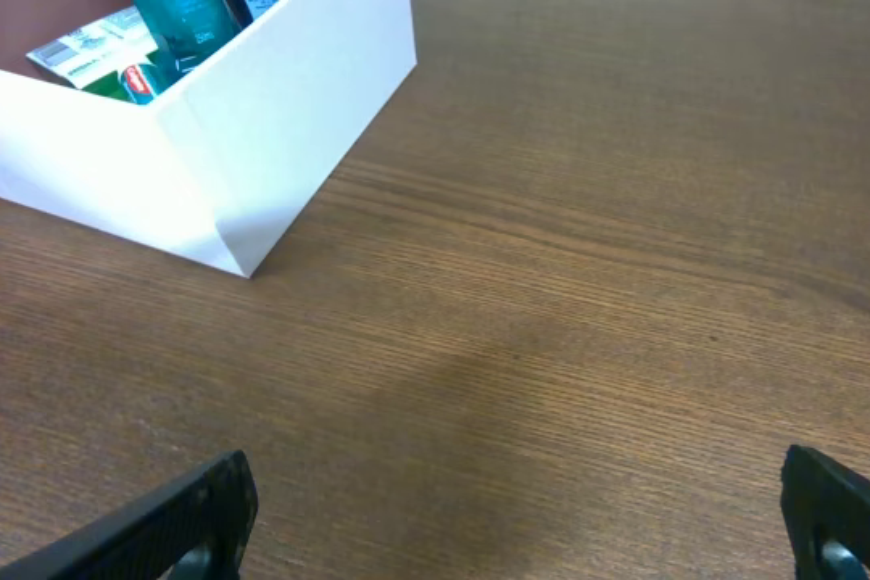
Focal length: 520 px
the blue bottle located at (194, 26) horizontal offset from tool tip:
Left 16.1 cm.
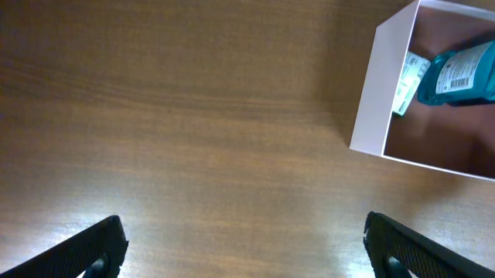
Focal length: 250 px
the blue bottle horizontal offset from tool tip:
Right 26.2 cm.
